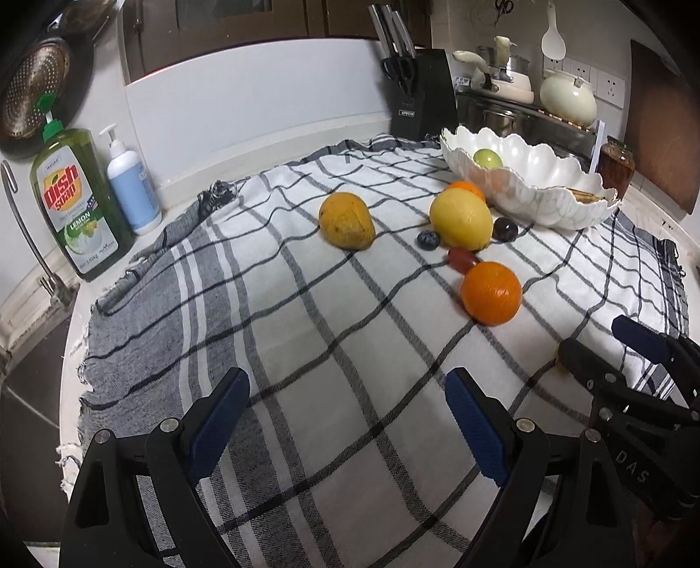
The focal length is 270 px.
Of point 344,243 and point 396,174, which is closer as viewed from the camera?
point 344,243

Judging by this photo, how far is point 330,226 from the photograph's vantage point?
0.233 meters

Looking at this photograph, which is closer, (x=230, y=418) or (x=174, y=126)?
(x=230, y=418)

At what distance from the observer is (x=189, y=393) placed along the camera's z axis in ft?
0.493

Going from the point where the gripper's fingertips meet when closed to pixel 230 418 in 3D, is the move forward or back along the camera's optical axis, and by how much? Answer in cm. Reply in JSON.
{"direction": "back", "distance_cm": 4.6}

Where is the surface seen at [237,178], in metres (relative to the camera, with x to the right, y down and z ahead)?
(-0.196, -0.210, 0.420)

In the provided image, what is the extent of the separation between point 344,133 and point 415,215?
336 mm

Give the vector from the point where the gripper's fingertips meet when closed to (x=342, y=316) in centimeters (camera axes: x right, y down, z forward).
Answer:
(-0.3, -2.1, 6.1)

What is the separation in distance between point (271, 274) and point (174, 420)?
172 millimetres

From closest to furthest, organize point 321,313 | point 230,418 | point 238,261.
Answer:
point 230,418 < point 321,313 < point 238,261

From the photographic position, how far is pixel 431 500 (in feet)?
0.339

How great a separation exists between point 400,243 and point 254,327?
5.78 inches

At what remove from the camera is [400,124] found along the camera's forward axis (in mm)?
489

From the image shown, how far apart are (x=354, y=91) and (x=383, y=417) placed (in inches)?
23.19

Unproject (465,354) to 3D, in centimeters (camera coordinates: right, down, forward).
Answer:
(7.7, 3.8, 16.2)

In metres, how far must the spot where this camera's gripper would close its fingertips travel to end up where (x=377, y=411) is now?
0.036

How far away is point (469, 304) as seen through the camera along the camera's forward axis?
168mm

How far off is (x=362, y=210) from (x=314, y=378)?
156 mm

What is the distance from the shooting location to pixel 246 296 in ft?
0.693

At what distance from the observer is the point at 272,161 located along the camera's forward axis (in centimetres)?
44.0

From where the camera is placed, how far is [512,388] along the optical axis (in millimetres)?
140

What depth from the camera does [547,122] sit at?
0.454m

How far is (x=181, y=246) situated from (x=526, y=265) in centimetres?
36.6

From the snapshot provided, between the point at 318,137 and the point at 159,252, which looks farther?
the point at 318,137

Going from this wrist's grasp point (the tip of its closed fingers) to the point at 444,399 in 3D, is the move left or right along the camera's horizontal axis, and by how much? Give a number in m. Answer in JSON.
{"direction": "right", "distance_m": 0.057}

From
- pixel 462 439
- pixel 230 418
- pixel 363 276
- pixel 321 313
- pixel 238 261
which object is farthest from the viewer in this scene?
pixel 238 261

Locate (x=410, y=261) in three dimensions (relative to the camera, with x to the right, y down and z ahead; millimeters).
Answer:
(54, -30, 224)
